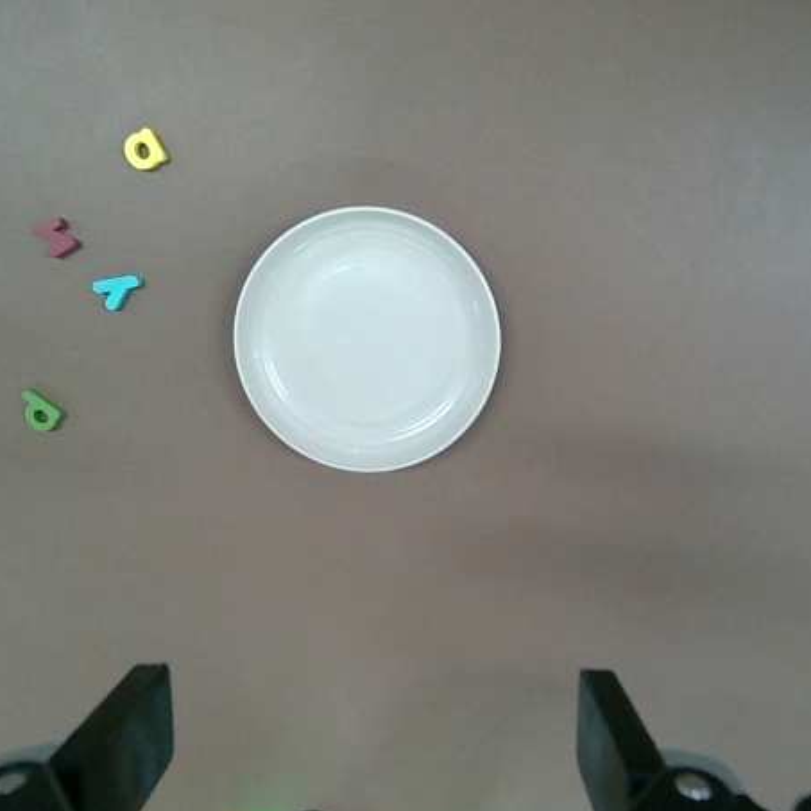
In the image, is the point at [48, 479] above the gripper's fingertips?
Yes.
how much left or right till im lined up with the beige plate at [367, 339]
0.031 m to the left.
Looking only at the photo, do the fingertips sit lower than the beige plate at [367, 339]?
Yes.
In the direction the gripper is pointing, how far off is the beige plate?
0.385 m.
